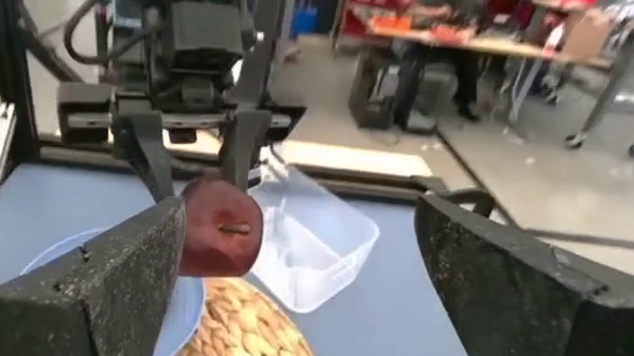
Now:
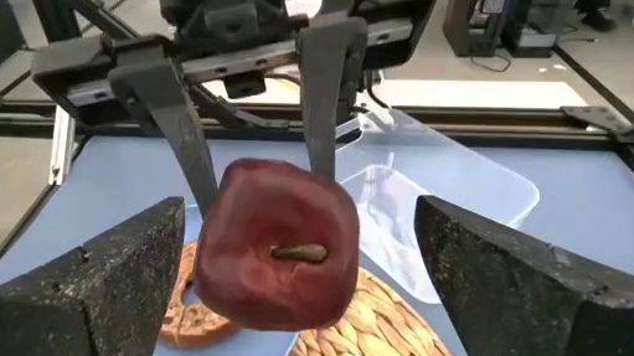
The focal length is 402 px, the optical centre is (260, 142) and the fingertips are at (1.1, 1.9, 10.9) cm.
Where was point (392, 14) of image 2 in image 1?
[282, 111]
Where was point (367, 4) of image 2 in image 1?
[270, 103]
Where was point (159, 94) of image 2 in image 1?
[148, 131]
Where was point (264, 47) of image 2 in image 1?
[206, 115]
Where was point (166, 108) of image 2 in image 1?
[150, 140]
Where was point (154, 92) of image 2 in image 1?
[145, 129]
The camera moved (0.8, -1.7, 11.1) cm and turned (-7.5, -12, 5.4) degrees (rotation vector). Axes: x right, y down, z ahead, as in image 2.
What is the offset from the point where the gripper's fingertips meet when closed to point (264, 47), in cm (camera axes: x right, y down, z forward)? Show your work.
Same point in image 1: (206, 115)
Lens distortion: too large to triangulate
Depth ≈ 19.1 cm
Right of the camera = (x − centre x) × depth / focal length = (264 − 260) × 19.1 / 402 = 0.2 cm
Down from the camera = (y − centre y) × depth / focal length = (47 − 142) × 19.1 / 402 = -4.5 cm
From the fingertips = (right, down, depth) − fingertips = (0.2, -4.5, 19.1) − (1.1, 1.9, 10.9) = (-0.9, -6.4, 8.2) cm
Between the fingers? no
